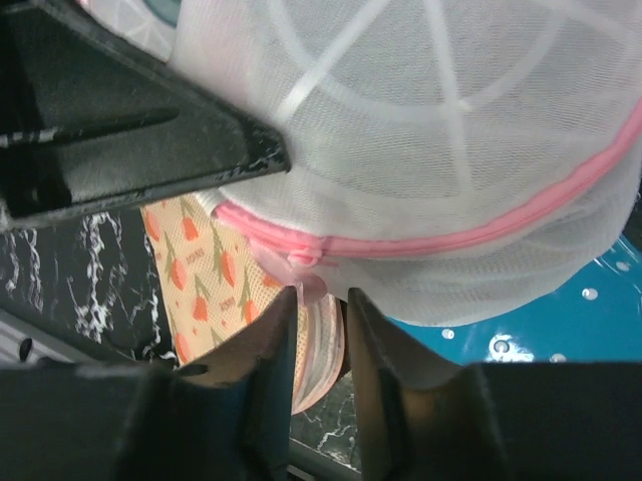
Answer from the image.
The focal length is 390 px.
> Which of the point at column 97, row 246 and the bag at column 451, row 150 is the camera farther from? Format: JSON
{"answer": "point at column 97, row 246"}
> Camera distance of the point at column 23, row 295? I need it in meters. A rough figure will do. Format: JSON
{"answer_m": 0.54}
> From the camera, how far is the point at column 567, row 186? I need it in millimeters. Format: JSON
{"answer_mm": 120}
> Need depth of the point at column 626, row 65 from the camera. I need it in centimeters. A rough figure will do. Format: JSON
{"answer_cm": 12}
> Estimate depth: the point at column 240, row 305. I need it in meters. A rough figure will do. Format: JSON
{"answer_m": 0.32}
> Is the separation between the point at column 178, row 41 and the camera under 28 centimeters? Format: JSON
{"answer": true}
